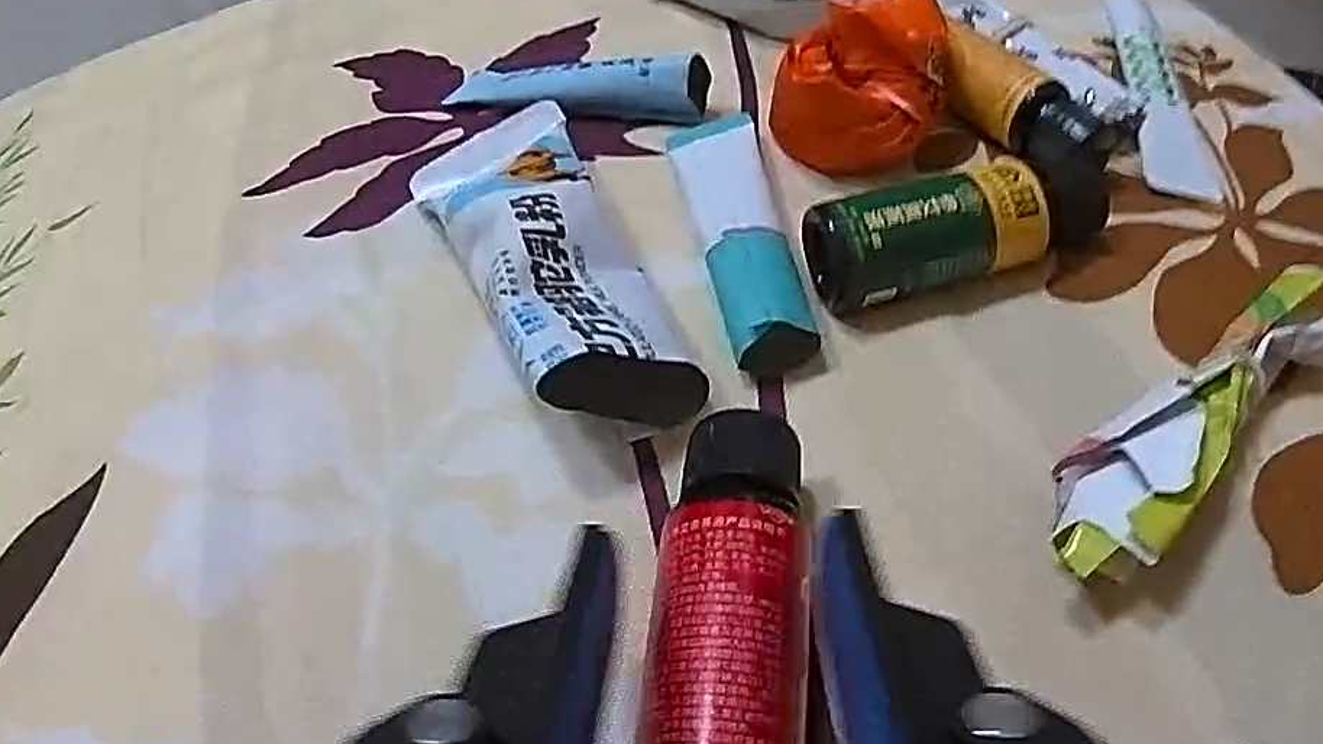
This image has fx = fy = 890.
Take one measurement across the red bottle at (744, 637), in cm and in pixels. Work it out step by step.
True span: about 2.1 cm
Edges: (651, 631), (804, 641)
Span in the image = sqrt((804 - 651)^2 + (641 - 631)^2) = 153 px
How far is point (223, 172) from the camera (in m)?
0.25
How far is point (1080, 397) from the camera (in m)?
0.17
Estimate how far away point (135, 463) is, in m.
0.17
